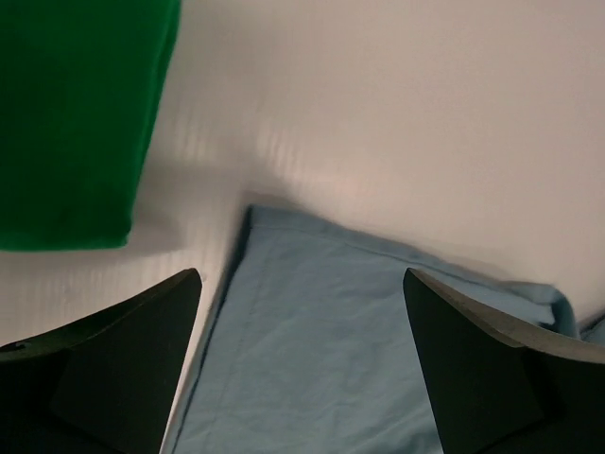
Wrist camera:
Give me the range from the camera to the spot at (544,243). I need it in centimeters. The spot at (544,243) sits about 29.1 cm away.
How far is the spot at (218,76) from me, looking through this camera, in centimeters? Close to 13.8 cm.
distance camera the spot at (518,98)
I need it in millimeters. About 214 mm from the camera.
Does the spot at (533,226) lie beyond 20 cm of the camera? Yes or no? yes
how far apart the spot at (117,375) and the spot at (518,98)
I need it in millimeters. approx 240 mm
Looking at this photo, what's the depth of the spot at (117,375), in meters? Approximately 0.086 m.
